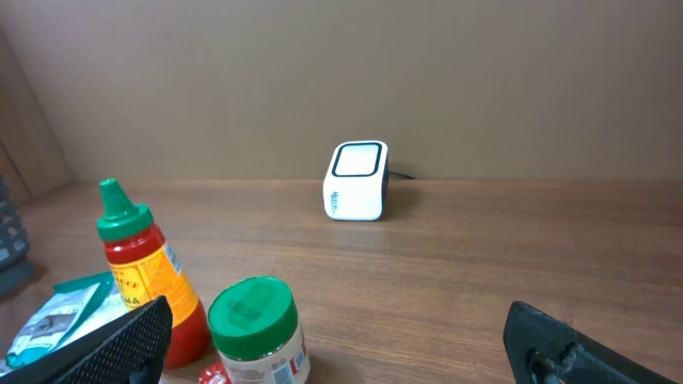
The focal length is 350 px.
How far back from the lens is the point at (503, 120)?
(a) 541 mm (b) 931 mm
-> (a) 541 mm
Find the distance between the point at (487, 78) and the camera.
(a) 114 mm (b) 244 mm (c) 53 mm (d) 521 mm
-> (d) 521 mm
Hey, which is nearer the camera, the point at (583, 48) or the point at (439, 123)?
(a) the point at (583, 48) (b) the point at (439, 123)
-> (a) the point at (583, 48)
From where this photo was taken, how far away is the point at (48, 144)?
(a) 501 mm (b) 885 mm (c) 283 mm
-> (b) 885 mm
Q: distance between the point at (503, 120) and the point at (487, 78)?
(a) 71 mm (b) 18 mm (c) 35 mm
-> (a) 71 mm
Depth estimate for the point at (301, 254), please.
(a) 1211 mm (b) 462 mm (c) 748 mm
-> (b) 462 mm
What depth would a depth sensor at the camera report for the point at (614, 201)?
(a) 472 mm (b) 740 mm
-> (a) 472 mm
